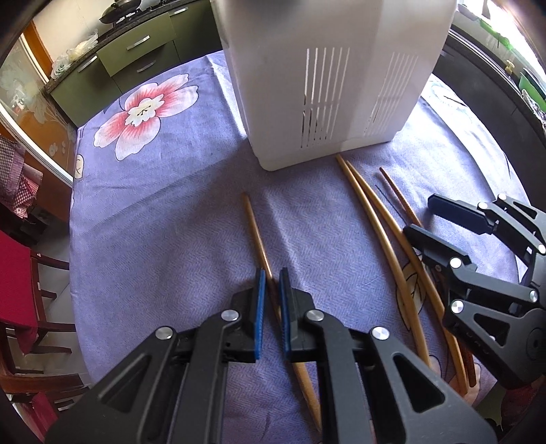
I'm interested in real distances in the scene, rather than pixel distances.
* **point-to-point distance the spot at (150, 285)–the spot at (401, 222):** 8in.
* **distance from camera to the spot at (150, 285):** 5in.
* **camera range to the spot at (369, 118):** 5in.
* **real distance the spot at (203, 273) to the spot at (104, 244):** 4in.
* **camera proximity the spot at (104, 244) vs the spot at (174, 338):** The spot at (174, 338).
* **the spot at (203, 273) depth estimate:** 5in.
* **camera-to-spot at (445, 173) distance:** 6in.
